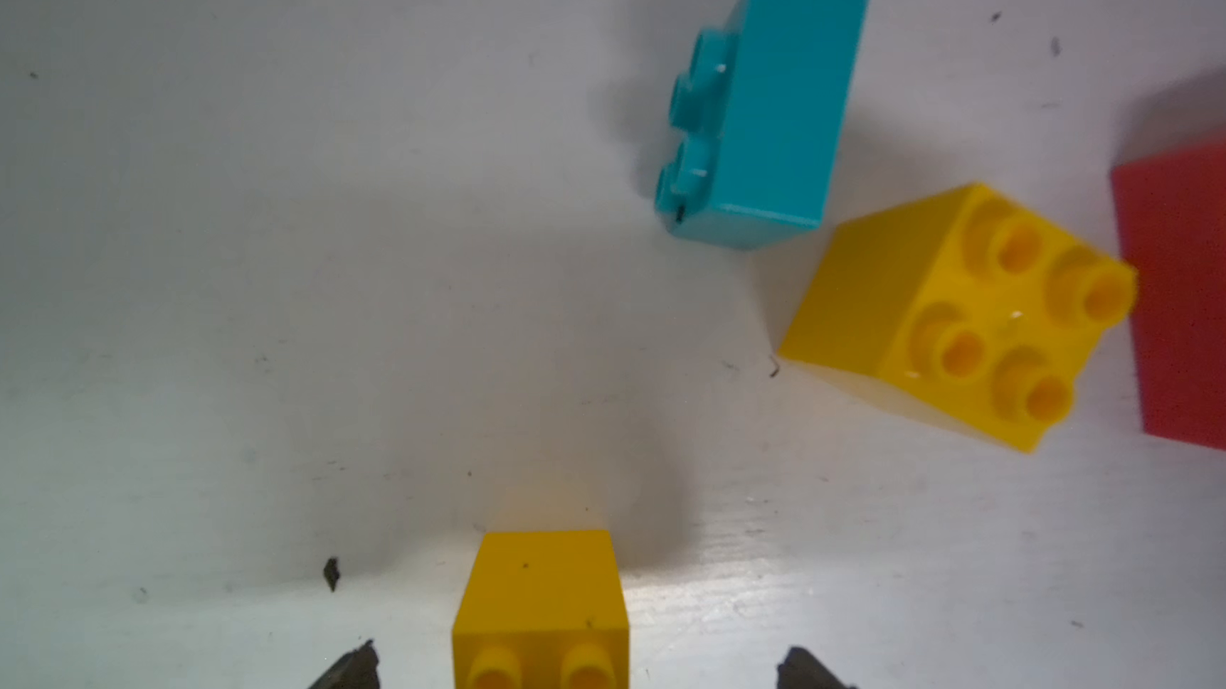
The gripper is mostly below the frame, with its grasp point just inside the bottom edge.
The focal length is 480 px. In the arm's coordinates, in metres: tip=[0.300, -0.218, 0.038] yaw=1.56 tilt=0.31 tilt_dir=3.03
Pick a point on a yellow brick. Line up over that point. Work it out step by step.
Yellow brick: pixel (540, 672)
Where the gripper would land: (578, 674)
Error right in the image ≈ -0.007 m
Error up in the image ≈ 0.008 m
Image right, in the arm's axes = (cos(yaw), sin(yaw)) = (cos(1.56), sin(1.56)) = (0.011, 1.000)
Image up, in the arm's axes = (-sin(yaw), cos(yaw)) = (-1.000, 0.011)
Move = error right * image right + error up * image up = -0.007 * (0.011, 1.000) + 0.008 * (-1.000, 0.011) = (-0.008, -0.007) m
Goal = tip + move = (0.300, -0.218) + (-0.008, -0.007) = (0.292, -0.225) m
Distance to move = sqrt((-0.008)^2 + (-0.007)^2) = 0.011 m
Lined up already (within 0.02 m)? 0.011 < 0.02, so yes
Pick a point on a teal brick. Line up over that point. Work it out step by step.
Teal brick: pixel (759, 117)
Where the gripper would land: (578, 674)
Error right in the image ≈ 0.030 m
Error up in the image ≈ 0.096 m
Image right, in the arm's axes = (cos(yaw), sin(yaw)) = (cos(1.56), sin(1.56)) = (0.011, 1.000)
Image up, in the arm's axes = (-sin(yaw), cos(yaw)) = (-1.000, 0.011)
Move = error right * image right + error up * image up = 0.030 * (0.011, 1.000) + 0.096 * (-1.000, 0.011) = (-0.096, 0.031) m
Goal = tip + move = (0.300, -0.218) + (-0.096, 0.031) = (0.204, -0.187) m
Distance to move = sqrt((-0.096)^2 + 0.031^2) = 0.101 m
Lined up already (within 0.02 m)? 0.101 >= 0.02, so no
